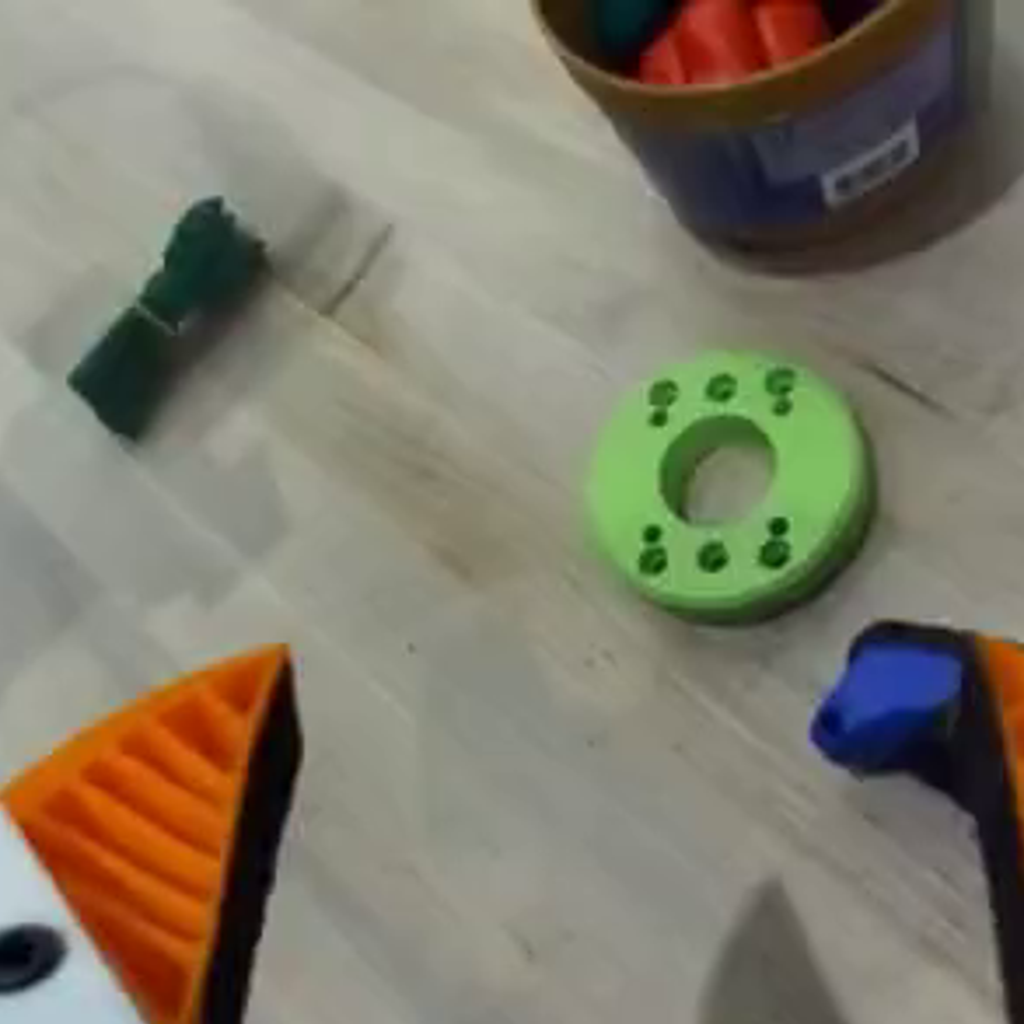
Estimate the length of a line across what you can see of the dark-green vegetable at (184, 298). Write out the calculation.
True span ≈ 9.6 cm
Endpoints: (100, 417), (240, 221)
Apparent span = √((240 − 100)² + (417 − 221)²) = 241 px
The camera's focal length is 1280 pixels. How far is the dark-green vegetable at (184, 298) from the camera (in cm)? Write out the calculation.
Distance from the camera = focal length × true span ÷ apparent span = 1280 × 9.6 ÷ 241 = 51.0 cm
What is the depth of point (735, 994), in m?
0.363
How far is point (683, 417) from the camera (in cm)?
40.5
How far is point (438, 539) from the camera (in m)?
0.450
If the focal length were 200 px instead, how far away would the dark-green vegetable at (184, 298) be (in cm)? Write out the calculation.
Distance from the camera = focal length × true span ÷ apparent span = 200 × 9.6 ÷ 241 = 8.0 cm
